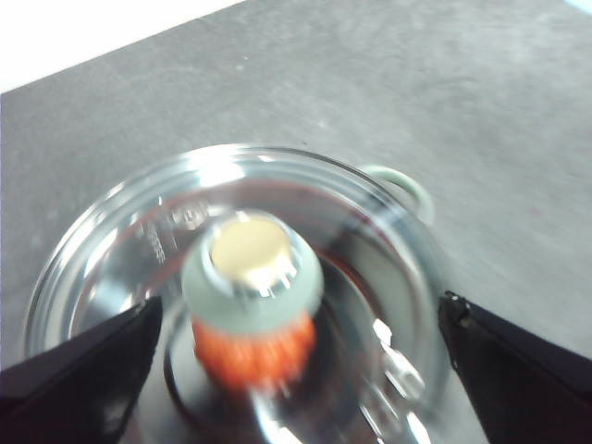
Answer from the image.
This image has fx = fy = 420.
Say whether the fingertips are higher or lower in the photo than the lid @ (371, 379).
higher
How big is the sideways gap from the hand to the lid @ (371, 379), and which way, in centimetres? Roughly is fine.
right by 5 centimetres
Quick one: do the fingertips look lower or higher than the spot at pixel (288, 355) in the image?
higher
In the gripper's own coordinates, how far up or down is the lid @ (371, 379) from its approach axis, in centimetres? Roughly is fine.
down by 13 centimetres
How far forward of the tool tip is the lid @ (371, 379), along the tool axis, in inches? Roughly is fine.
5 inches
